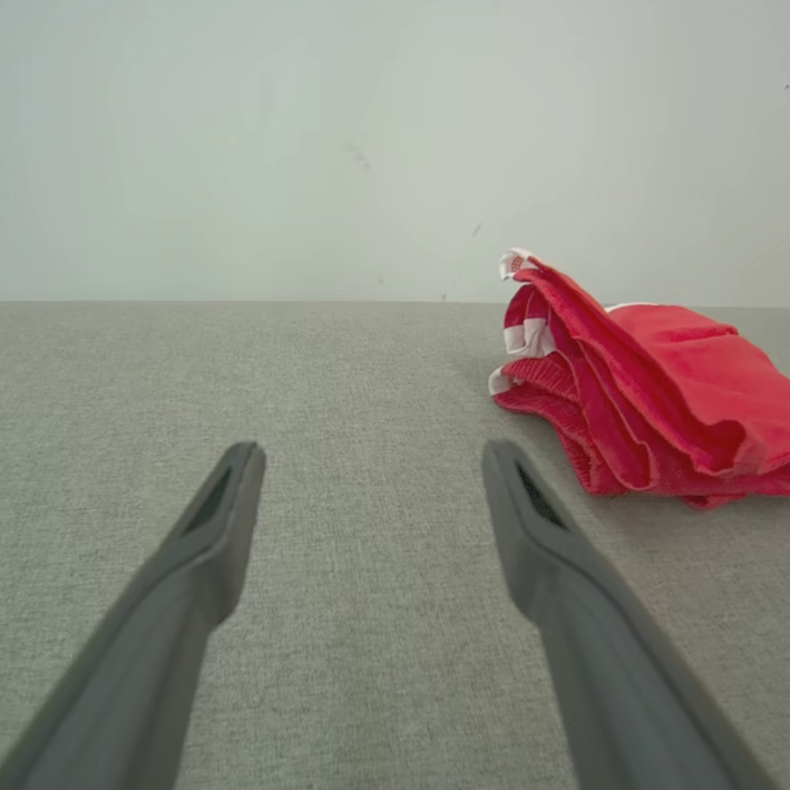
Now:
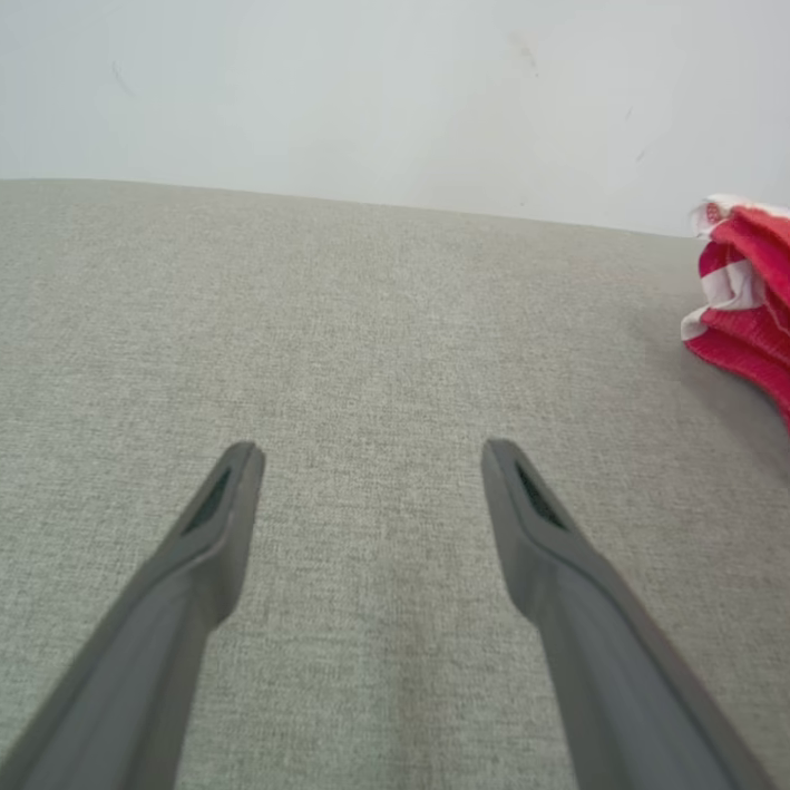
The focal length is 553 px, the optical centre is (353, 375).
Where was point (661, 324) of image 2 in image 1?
[466, 387]
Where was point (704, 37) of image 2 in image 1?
[508, 133]
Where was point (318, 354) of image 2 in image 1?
[161, 454]
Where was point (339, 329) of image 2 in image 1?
[182, 427]
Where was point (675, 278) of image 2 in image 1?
[484, 344]
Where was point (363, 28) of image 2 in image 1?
[214, 144]
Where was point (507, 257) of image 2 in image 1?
[342, 342]
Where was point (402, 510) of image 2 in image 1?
hidden
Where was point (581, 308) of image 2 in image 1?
[400, 381]
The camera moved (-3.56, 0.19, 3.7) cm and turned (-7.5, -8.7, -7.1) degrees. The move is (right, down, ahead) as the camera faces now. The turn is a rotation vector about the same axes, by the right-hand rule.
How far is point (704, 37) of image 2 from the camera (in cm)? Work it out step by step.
In image 1: (508, 133)
Lens distortion: too large to triangulate
Depth by eye ≈ 52.3 cm
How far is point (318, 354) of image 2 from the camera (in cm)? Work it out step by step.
In image 1: (161, 454)
Lens distortion: small
Without the rotation = (161, 454) rotated by (7.5, 8.7, 7.1) degrees = (249, 361)
Shift in x = 249 − 318 = -69 px
Pixels from centre = 249 − 353 = -104 px
Depth = (focal length × move right − pixels from centre × move ahead) ÷ shift = (553 × (-3.56) − (-104) × 3.7) ÷ (-69) = (-1968.68 − (-384.8)) ÷ (-69) = -1583.88 ÷ (-69) = 23.0 cm
